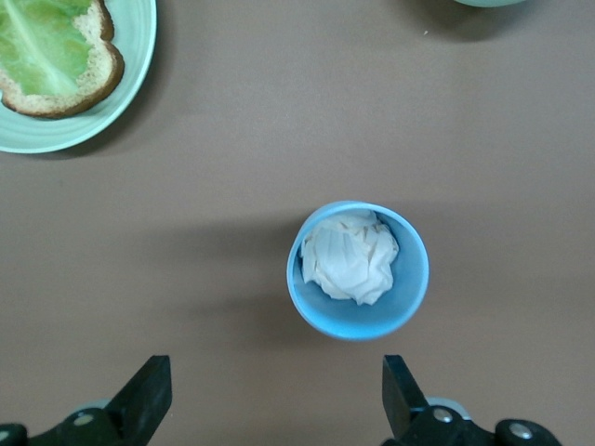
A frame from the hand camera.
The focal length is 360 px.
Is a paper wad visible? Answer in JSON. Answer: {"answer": true}
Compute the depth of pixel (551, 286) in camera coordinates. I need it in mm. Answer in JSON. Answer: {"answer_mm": 310}
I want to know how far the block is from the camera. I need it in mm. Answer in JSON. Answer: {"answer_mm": null}
